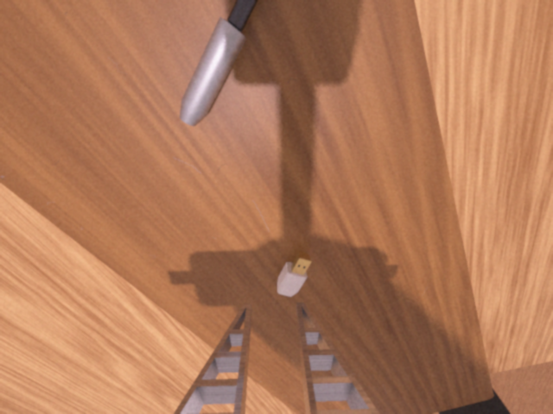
The plug at x=294, y=274 is positioned to the gripper's right.
To line the gripper up with the plug at x=215, y=63, it needs to move 2.1 cm to the left.
For the jaws to point directly at the plug at x=215, y=63, the camera frame direction is up.
To line up on the spot at pixel x=140, y=162, the camera view shows the gripper should go up.
